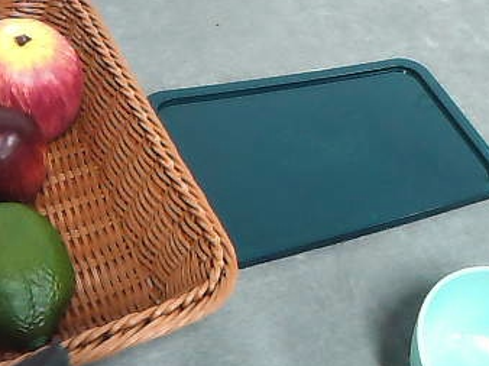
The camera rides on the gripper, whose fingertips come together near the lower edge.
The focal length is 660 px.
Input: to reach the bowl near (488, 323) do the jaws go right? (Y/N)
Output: Y.
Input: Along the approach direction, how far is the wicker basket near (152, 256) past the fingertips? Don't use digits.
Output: Two hundred fifty-three millimetres.
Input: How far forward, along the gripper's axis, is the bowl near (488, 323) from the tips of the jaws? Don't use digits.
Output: Two hundred sixty-nine millimetres.
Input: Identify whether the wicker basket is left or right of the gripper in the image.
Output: Left.
